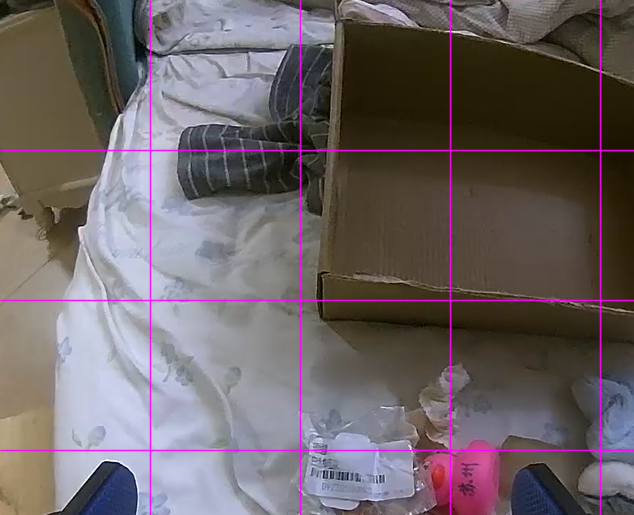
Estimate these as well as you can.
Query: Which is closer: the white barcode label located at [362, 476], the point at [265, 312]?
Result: the white barcode label located at [362, 476]
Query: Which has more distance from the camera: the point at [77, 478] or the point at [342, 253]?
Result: the point at [342, 253]
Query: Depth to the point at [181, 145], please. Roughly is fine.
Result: about 401 mm
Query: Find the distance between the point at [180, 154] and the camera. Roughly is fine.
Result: about 396 mm
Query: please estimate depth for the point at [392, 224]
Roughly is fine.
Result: about 331 mm
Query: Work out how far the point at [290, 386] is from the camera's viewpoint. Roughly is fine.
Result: about 262 mm
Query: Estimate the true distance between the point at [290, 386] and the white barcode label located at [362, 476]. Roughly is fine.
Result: about 80 mm
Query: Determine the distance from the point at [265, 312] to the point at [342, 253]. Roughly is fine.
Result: about 70 mm
